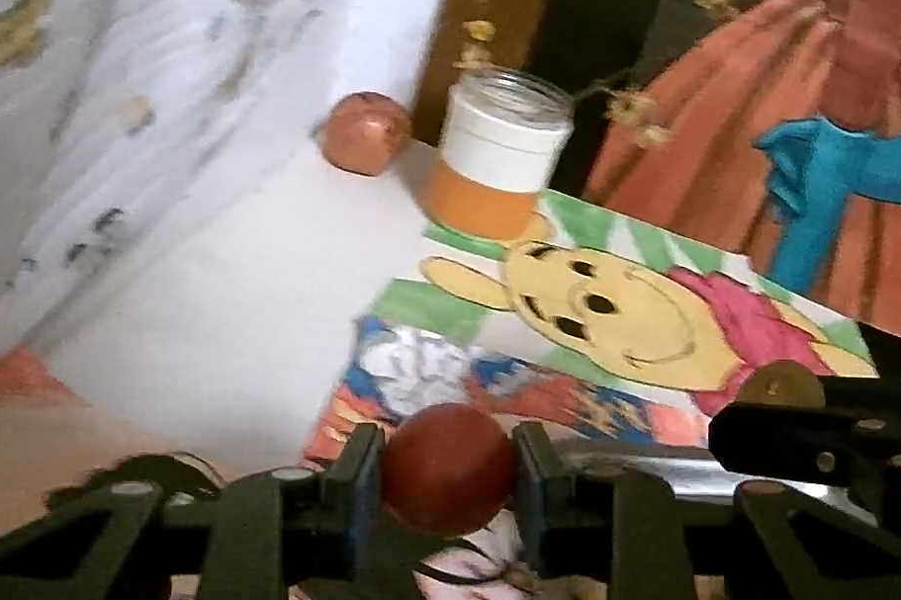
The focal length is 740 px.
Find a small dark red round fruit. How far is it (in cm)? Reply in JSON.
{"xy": [447, 473], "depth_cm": 13.8}
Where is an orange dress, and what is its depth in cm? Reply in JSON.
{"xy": [837, 49], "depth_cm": 69.4}
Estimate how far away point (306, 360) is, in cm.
36.1
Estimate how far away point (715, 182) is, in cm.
79.5
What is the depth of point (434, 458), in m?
0.140
